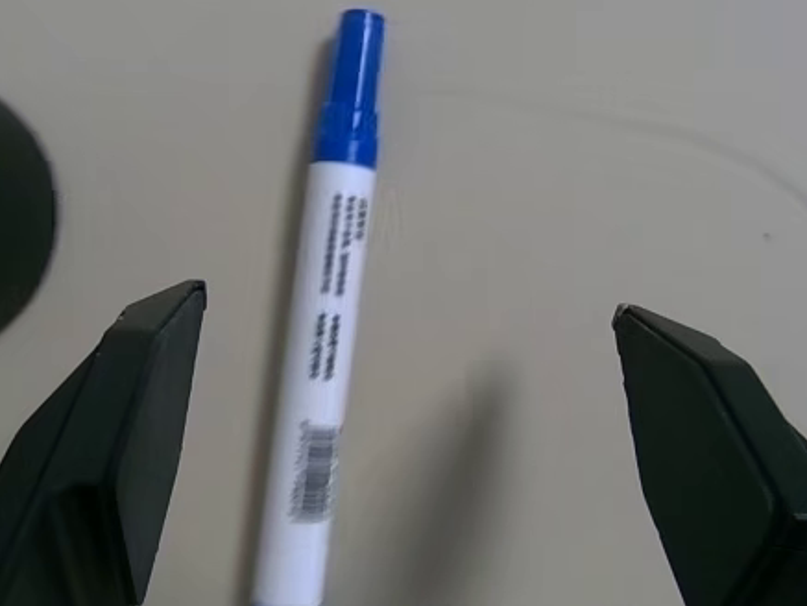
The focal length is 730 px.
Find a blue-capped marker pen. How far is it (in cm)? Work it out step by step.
Position in the image: (324, 357)
Edges: (291, 309), (357, 318)
Size in the image = √((357 - 291)² + (318 - 309)²) = 67 px
Actual size ≈ 1.3 cm
Distance = focal length × actual size / size in the image = 730 × 1.3 / 67 = 14.2 cm
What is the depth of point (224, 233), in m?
0.159
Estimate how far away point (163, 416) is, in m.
0.101
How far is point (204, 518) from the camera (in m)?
0.158
